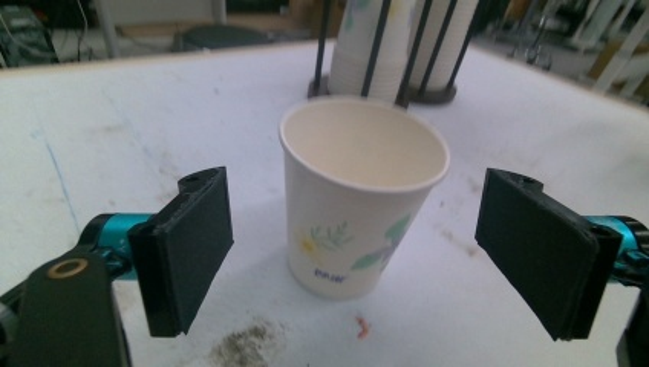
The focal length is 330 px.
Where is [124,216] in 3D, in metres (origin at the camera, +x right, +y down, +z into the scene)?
(-0.048, 0.008, 0.079)

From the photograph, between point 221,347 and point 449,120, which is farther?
point 449,120

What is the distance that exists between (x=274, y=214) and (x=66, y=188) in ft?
0.421

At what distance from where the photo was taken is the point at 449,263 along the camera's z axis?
0.199 metres

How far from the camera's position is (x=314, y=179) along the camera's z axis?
119mm

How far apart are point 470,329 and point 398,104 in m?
0.242

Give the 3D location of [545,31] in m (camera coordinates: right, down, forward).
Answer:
(2.361, -1.627, 3.520)

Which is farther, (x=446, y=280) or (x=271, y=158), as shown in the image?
(x=271, y=158)

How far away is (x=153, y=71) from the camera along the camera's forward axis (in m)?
0.356

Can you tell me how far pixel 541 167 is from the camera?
30.7cm

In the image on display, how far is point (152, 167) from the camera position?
229mm

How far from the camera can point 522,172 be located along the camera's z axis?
296mm

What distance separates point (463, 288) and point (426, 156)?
8.6cm

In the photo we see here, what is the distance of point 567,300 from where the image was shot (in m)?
0.069

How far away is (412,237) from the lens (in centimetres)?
21.2

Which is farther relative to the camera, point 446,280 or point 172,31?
point 172,31

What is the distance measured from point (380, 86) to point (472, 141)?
0.107 metres
